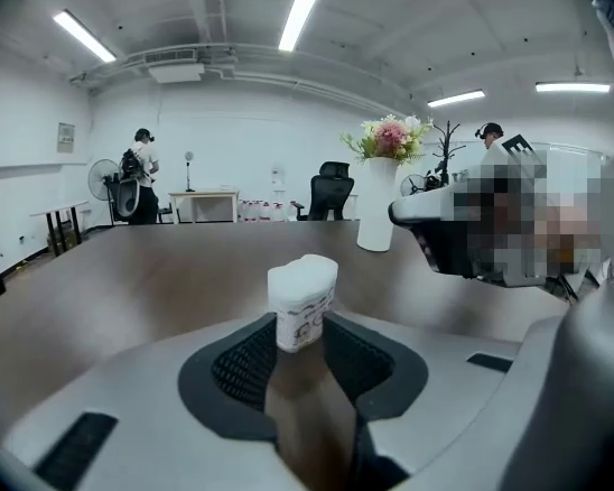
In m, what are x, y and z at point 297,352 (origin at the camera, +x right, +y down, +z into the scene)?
(-0.009, 0.113, 0.165)

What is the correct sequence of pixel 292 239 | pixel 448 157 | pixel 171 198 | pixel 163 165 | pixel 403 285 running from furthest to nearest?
pixel 163 165, pixel 171 198, pixel 448 157, pixel 292 239, pixel 403 285

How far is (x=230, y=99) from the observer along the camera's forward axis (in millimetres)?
2269

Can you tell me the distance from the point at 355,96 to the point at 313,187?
2549 mm

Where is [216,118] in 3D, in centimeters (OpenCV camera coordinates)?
(-161.9, -227.3, 232.5)

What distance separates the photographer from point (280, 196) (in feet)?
10.313

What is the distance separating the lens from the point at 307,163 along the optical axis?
3130mm

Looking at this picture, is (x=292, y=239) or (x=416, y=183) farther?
(x=416, y=183)

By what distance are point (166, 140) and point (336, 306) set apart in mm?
3737

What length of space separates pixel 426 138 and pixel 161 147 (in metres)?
6.158

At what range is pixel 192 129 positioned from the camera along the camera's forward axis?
2.245 metres

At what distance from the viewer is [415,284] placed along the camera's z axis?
0.964 ft

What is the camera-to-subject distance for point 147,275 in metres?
0.246

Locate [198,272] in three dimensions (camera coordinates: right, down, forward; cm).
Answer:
(-20.1, 5.4, 28.3)

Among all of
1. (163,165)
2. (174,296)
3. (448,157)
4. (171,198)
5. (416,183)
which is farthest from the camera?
(416,183)

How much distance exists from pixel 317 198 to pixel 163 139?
3.061 metres

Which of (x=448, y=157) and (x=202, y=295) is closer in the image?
(x=202, y=295)

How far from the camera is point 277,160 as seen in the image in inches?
115.51

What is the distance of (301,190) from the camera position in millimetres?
3244

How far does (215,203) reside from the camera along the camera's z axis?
2864 millimetres

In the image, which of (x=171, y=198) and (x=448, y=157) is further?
(x=171, y=198)

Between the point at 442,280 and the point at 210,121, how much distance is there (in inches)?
143.51

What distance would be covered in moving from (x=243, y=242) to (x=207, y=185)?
2964mm
